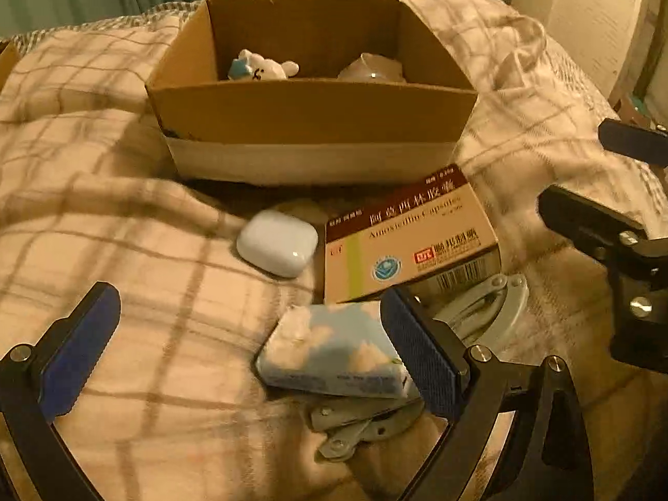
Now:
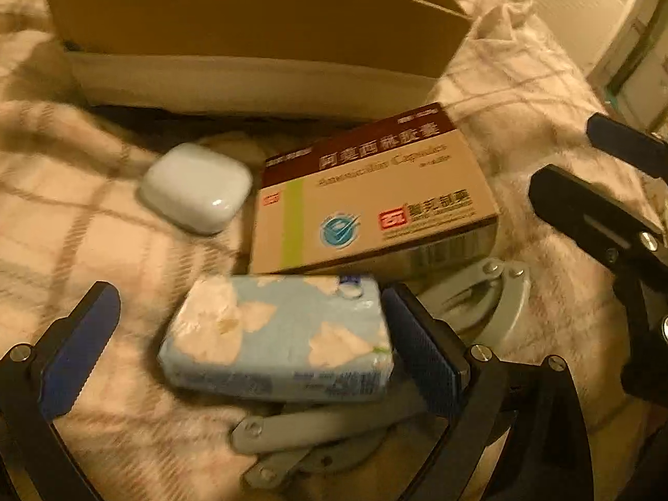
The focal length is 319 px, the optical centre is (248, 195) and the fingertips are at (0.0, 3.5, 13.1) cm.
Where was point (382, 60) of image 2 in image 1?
[411, 136]
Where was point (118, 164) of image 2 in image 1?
[215, 227]
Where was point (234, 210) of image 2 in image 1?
[307, 259]
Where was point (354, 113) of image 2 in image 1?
[393, 177]
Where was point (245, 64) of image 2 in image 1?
[310, 150]
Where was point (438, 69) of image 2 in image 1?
[456, 134]
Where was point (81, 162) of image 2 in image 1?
[184, 225]
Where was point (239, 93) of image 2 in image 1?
[305, 170]
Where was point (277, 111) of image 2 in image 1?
[335, 181]
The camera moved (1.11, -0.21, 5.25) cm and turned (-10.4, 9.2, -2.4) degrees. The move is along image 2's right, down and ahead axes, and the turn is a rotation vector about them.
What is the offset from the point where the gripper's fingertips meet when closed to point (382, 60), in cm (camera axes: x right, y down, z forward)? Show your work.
Same point in image 1: (411, 136)
Lens distortion: too large to triangulate
Depth ≈ 14.3 cm
Right of the camera ≈ 6.9 cm
Down from the camera ≈ -6.9 cm
From the fingertips = (right, down, depth) − fingertips = (6.9, -6.9, 14.3) − (0.0, 3.5, 13.1) = (6.9, -10.4, 1.2) cm
Between the fingers? no
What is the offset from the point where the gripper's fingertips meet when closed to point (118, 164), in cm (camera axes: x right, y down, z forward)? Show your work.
Same point in image 1: (215, 227)
Lens distortion: too large to triangulate
Depth ≈ 15.4 cm
Right of the camera ≈ -6.7 cm
Down from the camera ≈ -1.6 cm
From the fingertips = (right, down, depth) − fingertips = (-6.7, -1.6, 15.4) − (0.0, 3.5, 13.1) = (-6.7, -5.1, 2.3) cm
Between the fingers? no
